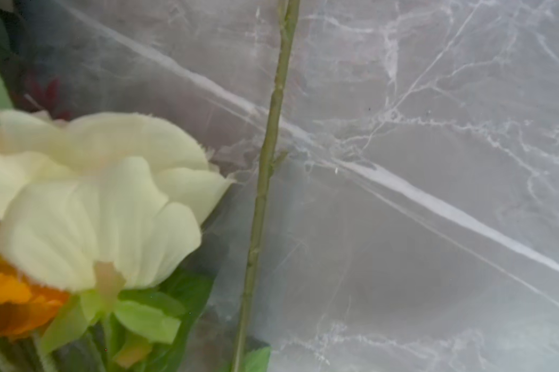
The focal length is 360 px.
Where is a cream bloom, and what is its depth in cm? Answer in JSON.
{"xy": [98, 232], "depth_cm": 10.4}
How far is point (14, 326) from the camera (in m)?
0.129
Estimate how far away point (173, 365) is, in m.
0.130
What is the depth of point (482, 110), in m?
0.127
